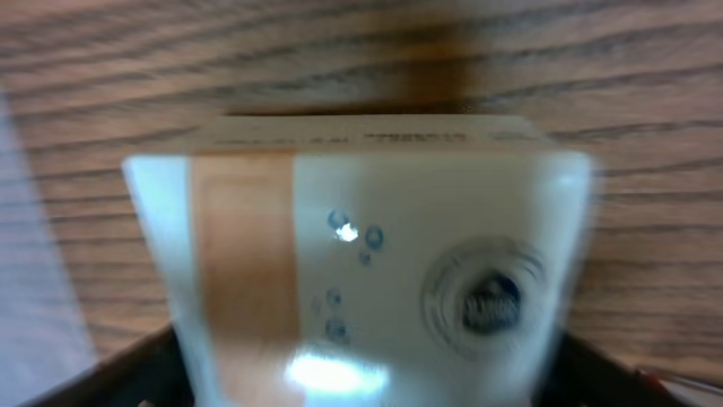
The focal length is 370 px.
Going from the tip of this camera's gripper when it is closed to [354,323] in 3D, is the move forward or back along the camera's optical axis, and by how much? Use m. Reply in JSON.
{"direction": "back", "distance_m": 0.028}

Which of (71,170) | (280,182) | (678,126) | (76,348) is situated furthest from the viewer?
(76,348)

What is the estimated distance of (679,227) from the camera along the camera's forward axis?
0.09m

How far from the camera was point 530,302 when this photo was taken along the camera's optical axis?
63 mm

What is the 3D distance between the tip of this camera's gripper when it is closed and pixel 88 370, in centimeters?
11.1

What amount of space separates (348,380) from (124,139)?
0.09 m

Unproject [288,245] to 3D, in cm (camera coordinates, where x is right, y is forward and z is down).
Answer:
(-1.2, 6.4, 0.8)

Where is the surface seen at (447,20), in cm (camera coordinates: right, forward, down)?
(2.0, 8.0, -4.0)

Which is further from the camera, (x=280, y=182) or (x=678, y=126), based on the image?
(x=678, y=126)

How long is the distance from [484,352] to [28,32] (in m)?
0.13

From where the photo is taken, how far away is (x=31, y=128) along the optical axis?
0.330 ft

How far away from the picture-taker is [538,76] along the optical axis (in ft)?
0.27

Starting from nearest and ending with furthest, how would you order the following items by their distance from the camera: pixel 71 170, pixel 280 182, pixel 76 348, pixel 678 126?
pixel 280 182, pixel 678 126, pixel 71 170, pixel 76 348

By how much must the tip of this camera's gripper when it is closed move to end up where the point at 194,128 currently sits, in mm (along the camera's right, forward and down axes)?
(-42, 1, -54)

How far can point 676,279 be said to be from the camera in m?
0.10

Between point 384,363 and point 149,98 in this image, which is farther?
point 149,98

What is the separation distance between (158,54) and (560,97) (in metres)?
0.10

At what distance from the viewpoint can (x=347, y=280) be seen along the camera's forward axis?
0.211 ft

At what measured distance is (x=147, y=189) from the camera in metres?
0.07

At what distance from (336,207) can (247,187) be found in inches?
0.60

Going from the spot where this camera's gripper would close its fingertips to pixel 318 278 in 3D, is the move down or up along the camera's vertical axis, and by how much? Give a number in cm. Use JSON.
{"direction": "up", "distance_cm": 2.1}

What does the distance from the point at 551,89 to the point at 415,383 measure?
0.07m

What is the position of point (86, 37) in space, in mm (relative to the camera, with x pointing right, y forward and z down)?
(-67, 90, -41)

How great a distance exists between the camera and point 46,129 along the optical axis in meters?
0.10

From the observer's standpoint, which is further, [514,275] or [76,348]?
[76,348]

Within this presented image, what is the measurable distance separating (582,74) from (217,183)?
3.15 inches

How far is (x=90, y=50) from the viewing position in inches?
3.58
